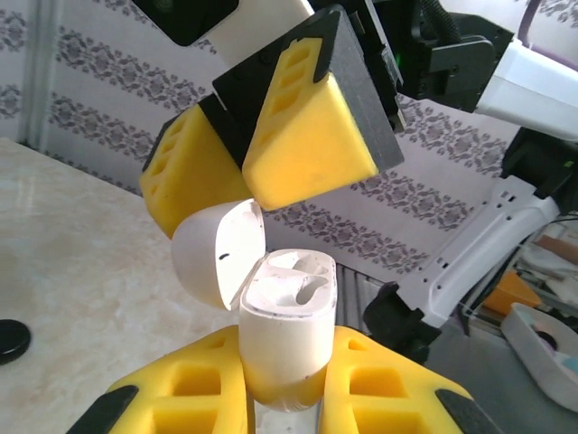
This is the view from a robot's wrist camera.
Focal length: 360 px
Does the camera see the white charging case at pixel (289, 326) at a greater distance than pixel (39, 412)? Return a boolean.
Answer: False
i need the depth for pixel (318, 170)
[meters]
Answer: I'd say 0.104 meters.
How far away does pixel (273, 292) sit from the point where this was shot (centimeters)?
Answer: It's 7.8 centimeters away.
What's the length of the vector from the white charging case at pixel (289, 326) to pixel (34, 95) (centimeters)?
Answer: Roughly 88.5 centimeters in a straight line.
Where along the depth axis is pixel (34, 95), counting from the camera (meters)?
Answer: The camera is 0.729 meters from pixel (34, 95).
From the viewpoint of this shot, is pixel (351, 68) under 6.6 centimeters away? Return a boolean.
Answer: False
